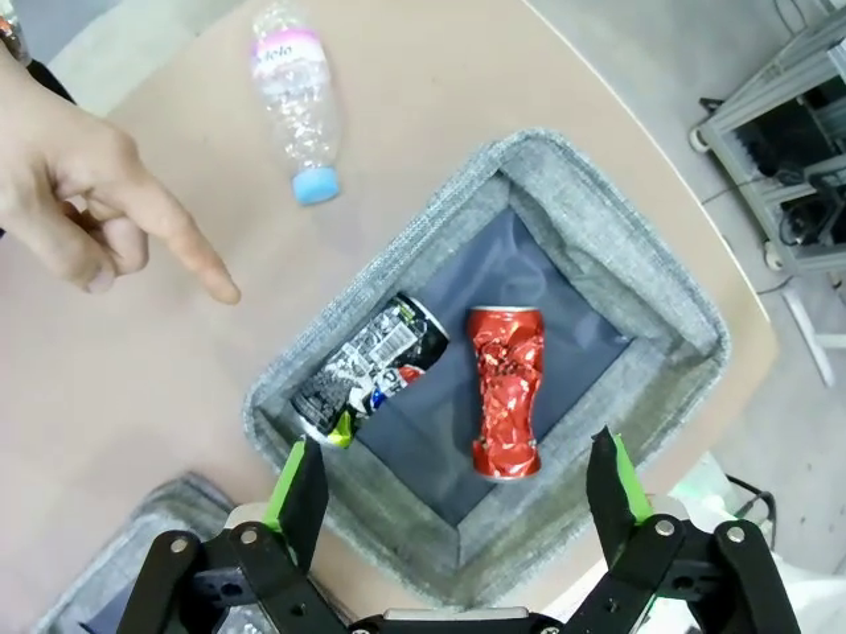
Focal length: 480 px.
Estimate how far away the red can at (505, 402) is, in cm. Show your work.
Actual size: about 12.1 cm
Endpoints: (505, 307), (505, 480)
Apparent size = 480 - 307 = 173 px
Depth = focal length * actual size / apparent size = 480 * 12.1 / 173 = 33.6 cm
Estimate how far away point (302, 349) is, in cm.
29.1
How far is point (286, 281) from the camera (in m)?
0.353
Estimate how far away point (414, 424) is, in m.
0.357
